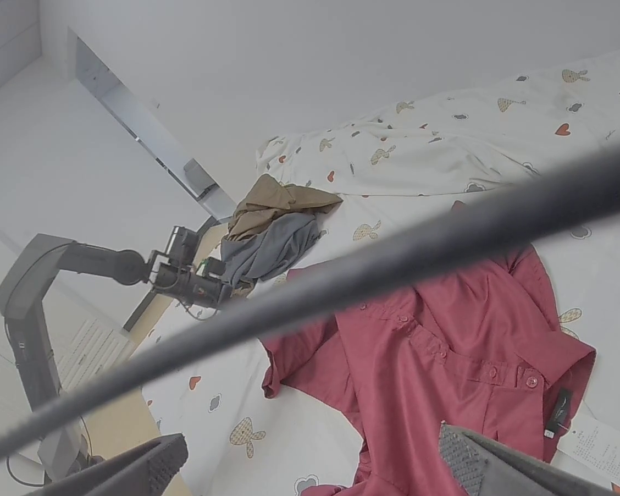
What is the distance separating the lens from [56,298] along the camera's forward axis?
2034 millimetres

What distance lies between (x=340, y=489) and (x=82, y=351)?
2894 mm

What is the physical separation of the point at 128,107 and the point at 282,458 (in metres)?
4.738

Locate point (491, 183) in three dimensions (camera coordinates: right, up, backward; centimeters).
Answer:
(37.7, 14.6, -54.1)

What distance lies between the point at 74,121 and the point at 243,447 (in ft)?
12.969

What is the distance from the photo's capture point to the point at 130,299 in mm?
2827

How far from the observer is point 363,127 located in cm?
105.9

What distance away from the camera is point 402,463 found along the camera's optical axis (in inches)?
10.30

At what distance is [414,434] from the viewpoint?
28.3 centimetres

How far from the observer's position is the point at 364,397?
35.8 cm

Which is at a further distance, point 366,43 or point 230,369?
point 366,43

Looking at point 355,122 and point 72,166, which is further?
point 72,166

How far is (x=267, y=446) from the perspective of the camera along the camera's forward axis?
0.411 metres

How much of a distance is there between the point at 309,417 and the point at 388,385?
14.6cm

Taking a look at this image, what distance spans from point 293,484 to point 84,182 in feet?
12.104

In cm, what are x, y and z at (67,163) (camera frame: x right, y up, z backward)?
(-270.8, 106.8, -264.0)

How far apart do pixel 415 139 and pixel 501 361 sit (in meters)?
0.613

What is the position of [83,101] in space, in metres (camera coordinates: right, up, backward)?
(-2.676, 1.869, -2.763)

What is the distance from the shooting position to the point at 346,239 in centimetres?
73.8

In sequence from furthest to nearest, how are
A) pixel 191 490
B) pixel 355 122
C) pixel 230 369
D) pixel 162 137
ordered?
pixel 162 137 > pixel 355 122 > pixel 230 369 > pixel 191 490

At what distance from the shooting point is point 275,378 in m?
0.485

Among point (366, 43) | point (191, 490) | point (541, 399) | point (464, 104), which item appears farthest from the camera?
point (366, 43)

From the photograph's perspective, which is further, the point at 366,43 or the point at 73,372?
the point at 73,372
